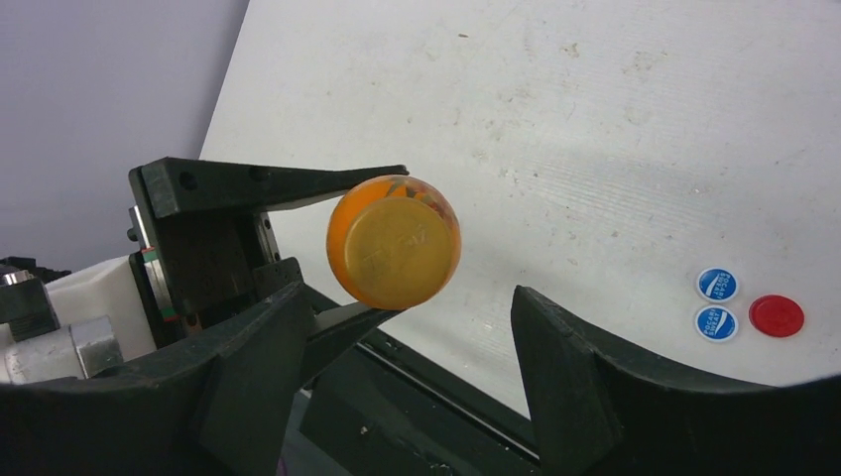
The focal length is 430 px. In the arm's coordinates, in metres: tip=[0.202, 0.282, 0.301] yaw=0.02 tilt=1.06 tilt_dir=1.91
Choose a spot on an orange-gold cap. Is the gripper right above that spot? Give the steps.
Orange-gold cap: at (393, 232)
Where the gripper would land: (566, 284)
Offset right in the image ≈ -0.007 m
Offset up in the image ≈ 0.020 m
Image right, in the arm's axes = (cos(yaw), sin(yaw)) = (cos(0.02), sin(0.02)) = (1.000, 0.020)
Image up, in the arm's axes = (-sin(yaw), cos(yaw)) = (-0.020, 1.000)
Move = offset right * image right + offset up * image up = -0.007 * (1.000, 0.020) + 0.020 * (-0.020, 1.000) = (-0.007, 0.020) m
Target = tip + move = (0.202, 0.282) + (-0.007, 0.020) = (0.195, 0.302) m
Length of the move = sqrt((-0.007)^2 + 0.020^2) = 0.021 m
Lined up (within 0.02 m)? 0.021 >= 0.02, so no
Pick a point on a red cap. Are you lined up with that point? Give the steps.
Red cap: at (778, 317)
Where the gripper would land: (566, 284)
Offset right in the image ≈ 0.157 m
Offset up in the image ≈ -0.025 m
Image right, in the arm's axes = (cos(yaw), sin(yaw)) = (cos(0.02), sin(0.02)) = (1.000, 0.020)
Image up, in the arm's axes = (-sin(yaw), cos(yaw)) = (-0.020, 1.000)
Move = offset right * image right + offset up * image up = 0.157 * (1.000, 0.020) + (-0.025) * (-0.020, 1.000) = (0.158, -0.022) m
Target = tip + move = (0.202, 0.282) + (0.158, -0.022) = (0.360, 0.260) m
Length of the move = sqrt(0.158^2 + (-0.022)^2) = 0.160 m
Lined up (within 0.02 m)? 0.160 >= 0.02, so no
